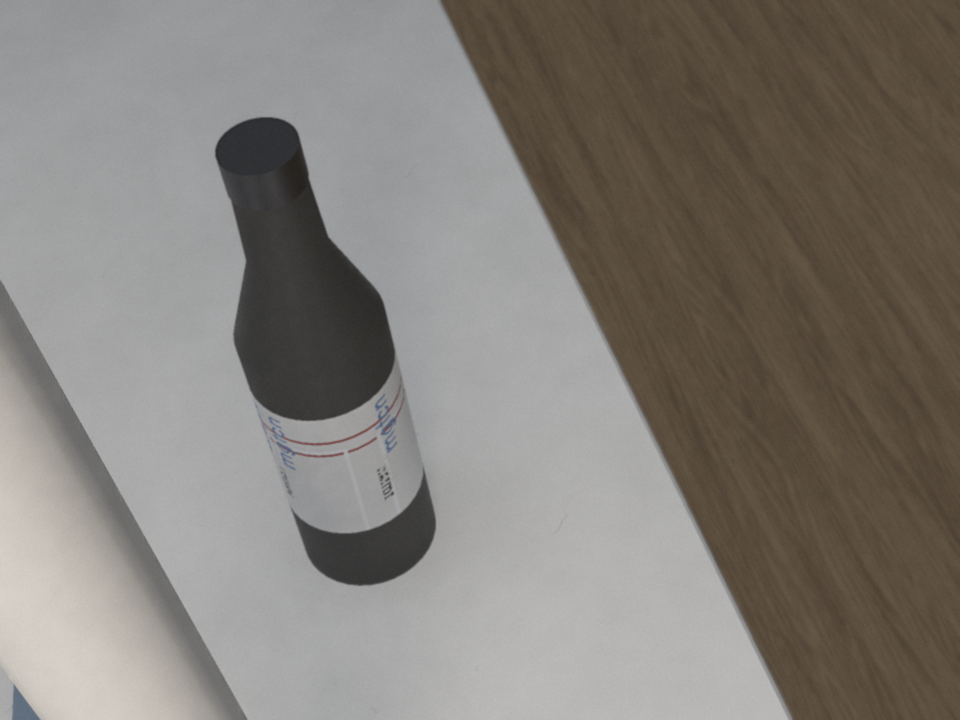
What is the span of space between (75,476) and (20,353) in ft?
0.114

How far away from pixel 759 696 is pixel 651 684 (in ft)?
0.143

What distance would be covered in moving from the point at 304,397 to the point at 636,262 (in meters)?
1.479

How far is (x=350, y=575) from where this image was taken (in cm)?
76.1

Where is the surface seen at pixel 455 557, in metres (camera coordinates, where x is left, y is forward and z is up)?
(0.011, 0.769, -0.086)

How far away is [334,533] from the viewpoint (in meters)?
0.737

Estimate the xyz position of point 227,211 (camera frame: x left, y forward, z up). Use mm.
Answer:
(134, 932, 79)

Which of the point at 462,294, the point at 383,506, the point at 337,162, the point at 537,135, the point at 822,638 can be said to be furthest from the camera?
the point at 537,135

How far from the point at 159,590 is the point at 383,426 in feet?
0.947

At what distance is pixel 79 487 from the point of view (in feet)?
1.216

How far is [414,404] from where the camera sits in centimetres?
82.9

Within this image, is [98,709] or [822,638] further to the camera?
[822,638]

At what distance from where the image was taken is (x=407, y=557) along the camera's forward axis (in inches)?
29.97

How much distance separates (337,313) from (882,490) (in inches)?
51.47

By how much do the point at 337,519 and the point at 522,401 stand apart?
0.131 meters

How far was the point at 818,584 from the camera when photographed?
5.888 feet

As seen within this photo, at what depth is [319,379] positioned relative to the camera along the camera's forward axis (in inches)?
26.04

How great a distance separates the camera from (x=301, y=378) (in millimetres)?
661

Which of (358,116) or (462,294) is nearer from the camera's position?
(462,294)

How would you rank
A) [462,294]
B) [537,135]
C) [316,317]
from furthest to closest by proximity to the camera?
[537,135], [462,294], [316,317]

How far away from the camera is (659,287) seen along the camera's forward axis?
208.8 cm

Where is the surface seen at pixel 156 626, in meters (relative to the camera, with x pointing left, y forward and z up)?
(0.076, 0.412, -0.062)
